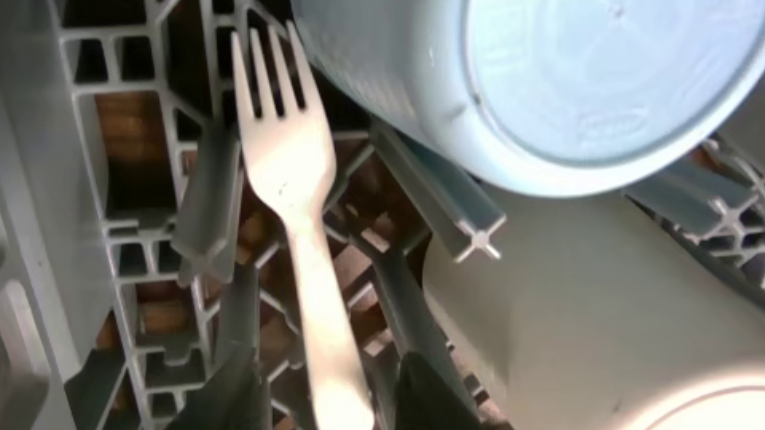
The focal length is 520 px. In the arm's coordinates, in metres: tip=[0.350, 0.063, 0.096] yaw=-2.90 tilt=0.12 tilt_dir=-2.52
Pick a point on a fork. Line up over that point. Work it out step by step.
Fork: at (284, 139)
Spot straight below the gripper: (296, 226)
Gap right in the picture ≈ -0.003 m
Gap up in the picture ≈ 0.026 m
Picture right, in the arm's axes = (cos(yaw), sin(yaw)) = (cos(-2.90), sin(-2.90)) = (-0.971, -0.239)
Picture up, in the arm's axes = (-sin(yaw), cos(yaw)) = (0.239, -0.971)
Move = gap right * picture right + gap up * picture up = -0.003 * (-0.971, -0.239) + 0.026 * (0.239, -0.971) = (0.009, -0.025) m
New position = tip + move = (0.350, 0.063) + (0.009, -0.025) = (0.359, 0.038) m
Distance to move = sqrt(0.009^2 + (-0.025)^2) = 0.027 m
Lined up before moving (within 0.02 m)? 0.027 >= 0.02, so no
